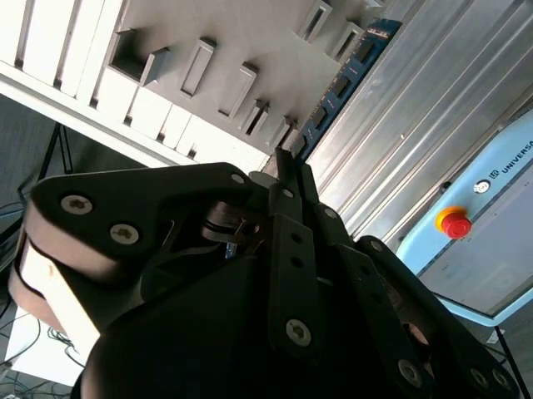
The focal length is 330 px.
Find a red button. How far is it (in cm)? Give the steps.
Position in the image: (455, 224)
Edges: (446, 215), (466, 235)
Span in the image = √((466 - 446)² + (235 - 215)²) = 28 px
True span ≈ 3.1 cm
Depth = focal length × true span / span in the image = 330 × 3.1 / 28 = 36.5 cm
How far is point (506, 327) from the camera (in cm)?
179.1
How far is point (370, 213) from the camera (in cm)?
42.7
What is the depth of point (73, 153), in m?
1.276
